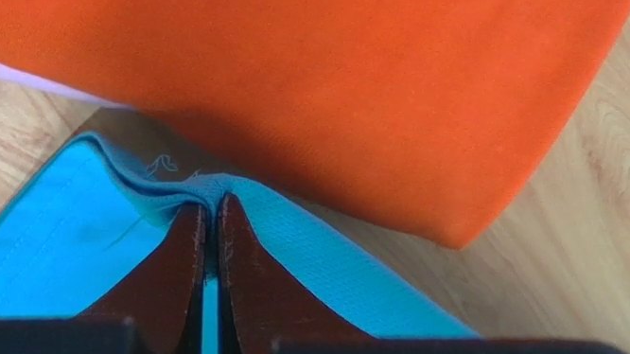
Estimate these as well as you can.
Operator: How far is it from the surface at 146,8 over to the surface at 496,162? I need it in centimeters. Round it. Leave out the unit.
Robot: 12
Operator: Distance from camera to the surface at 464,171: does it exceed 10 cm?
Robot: yes
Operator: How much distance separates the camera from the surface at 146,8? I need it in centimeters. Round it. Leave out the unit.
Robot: 15
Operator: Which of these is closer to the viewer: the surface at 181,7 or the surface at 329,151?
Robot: surface at 181,7
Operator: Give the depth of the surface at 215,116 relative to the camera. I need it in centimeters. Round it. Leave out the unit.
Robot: 18
